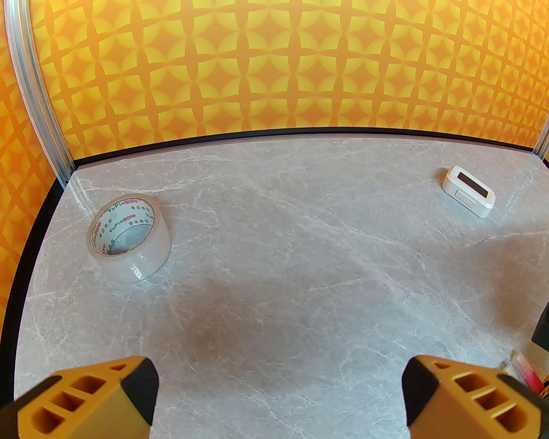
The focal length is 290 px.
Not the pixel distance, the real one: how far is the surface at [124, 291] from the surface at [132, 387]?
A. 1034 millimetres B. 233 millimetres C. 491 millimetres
B
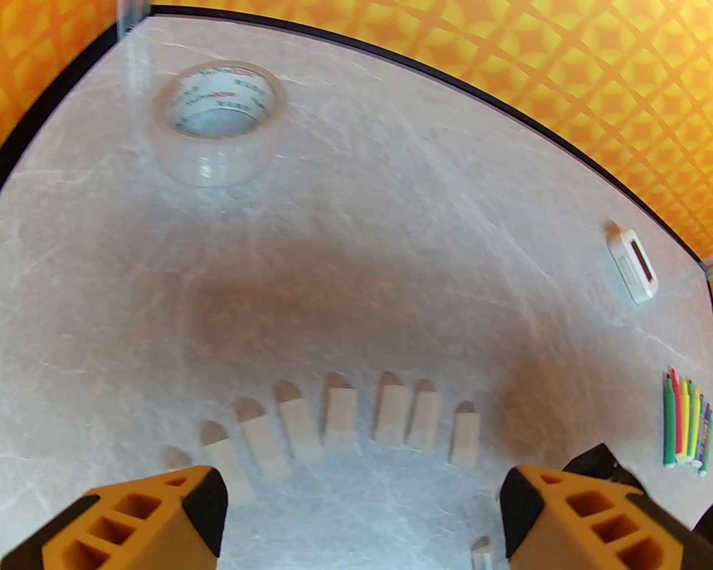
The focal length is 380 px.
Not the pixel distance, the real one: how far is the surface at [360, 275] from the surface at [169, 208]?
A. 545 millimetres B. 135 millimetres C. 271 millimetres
B
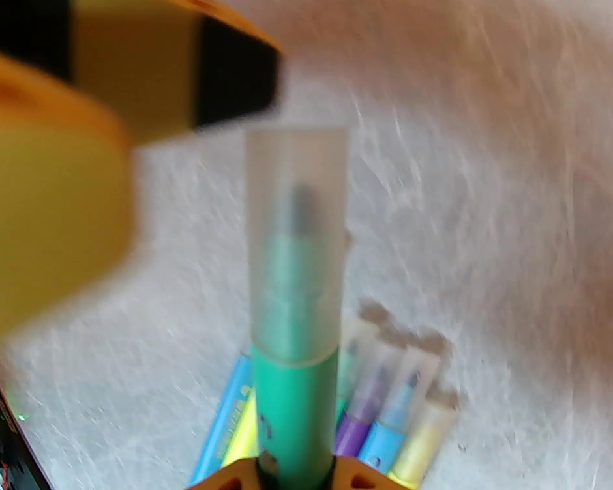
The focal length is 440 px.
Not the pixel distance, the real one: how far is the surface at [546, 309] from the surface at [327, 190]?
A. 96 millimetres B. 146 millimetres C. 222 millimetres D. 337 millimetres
B
